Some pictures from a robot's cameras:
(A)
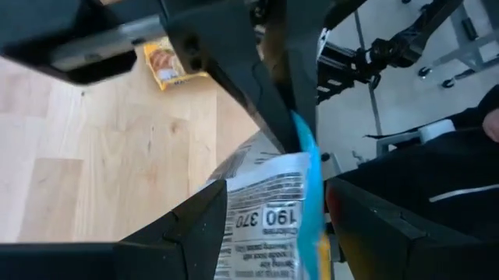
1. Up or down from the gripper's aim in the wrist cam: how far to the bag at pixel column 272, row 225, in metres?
In the gripper frame, the vertical correction needed to align with the bag at pixel column 272, row 225 is 0.009 m down.
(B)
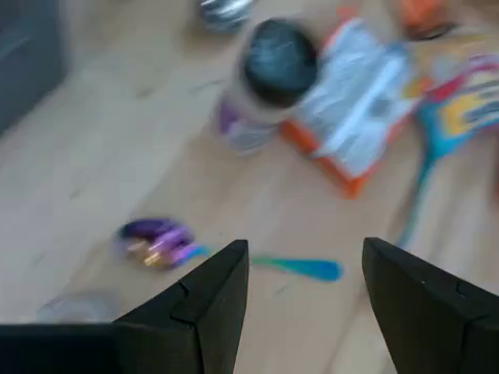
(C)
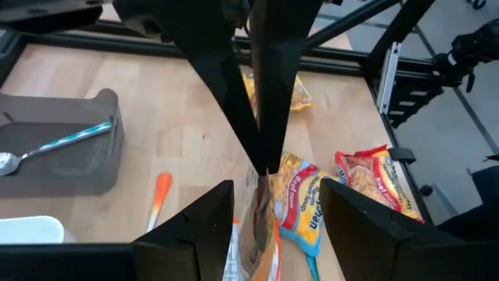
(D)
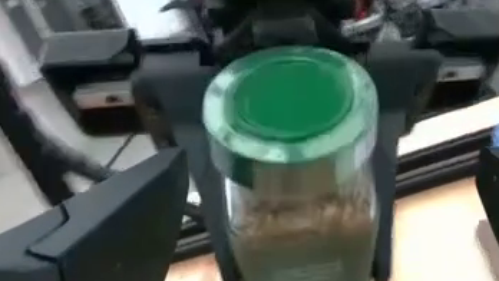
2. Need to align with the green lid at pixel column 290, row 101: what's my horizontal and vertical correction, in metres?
The end effector points straight at the green lid at pixel column 290, row 101 after shifting 0.009 m to the left and 0.010 m up.
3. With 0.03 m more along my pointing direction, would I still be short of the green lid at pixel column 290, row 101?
no
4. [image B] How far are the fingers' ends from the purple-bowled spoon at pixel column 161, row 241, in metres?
From the end effector fingertips to the purple-bowled spoon at pixel column 161, row 241 it is 0.138 m.
